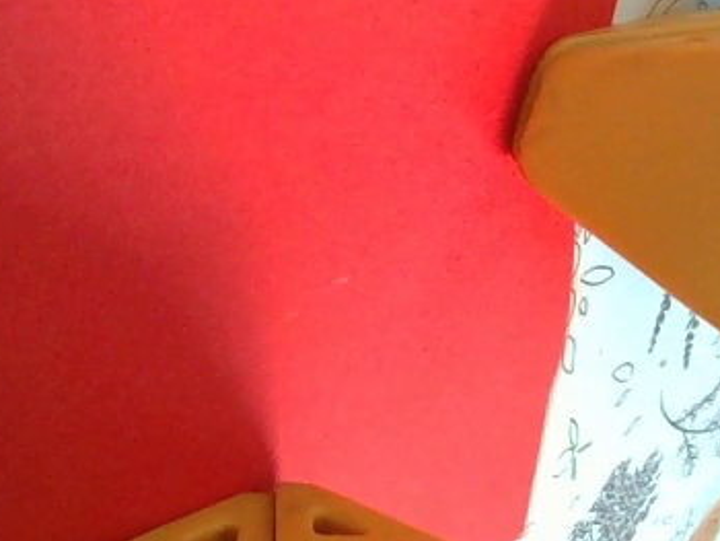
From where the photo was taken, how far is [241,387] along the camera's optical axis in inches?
3.22

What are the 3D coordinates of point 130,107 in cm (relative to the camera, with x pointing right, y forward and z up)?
(-1.7, 5.9, 1.2)

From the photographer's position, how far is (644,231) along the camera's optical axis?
0.293ft

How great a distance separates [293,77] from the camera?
0.231 feet

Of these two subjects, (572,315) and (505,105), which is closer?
(505,105)

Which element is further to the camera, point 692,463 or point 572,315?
point 692,463

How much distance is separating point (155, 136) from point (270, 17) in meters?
0.014

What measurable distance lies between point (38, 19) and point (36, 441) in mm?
35

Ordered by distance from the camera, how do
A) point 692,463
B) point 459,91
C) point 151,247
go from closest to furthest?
point 151,247, point 459,91, point 692,463

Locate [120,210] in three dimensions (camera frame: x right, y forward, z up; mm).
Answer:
(-19, 63, 5)

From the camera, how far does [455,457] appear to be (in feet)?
0.407

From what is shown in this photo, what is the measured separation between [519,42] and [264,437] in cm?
5.2

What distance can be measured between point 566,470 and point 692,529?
0.435 feet

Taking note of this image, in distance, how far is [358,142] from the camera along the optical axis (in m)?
0.080

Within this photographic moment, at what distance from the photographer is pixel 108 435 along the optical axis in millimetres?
71

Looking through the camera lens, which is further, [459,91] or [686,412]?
[686,412]

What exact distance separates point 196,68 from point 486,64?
39 mm

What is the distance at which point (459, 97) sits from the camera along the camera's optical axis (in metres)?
0.089

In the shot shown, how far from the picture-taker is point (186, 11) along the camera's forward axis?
0.060 meters

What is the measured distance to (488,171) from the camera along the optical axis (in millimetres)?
99

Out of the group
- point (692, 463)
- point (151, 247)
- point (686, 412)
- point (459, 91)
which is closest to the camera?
point (151, 247)

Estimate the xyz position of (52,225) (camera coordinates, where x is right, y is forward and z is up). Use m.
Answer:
(-0.023, 0.059, 0.003)

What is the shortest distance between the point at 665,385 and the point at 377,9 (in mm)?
140
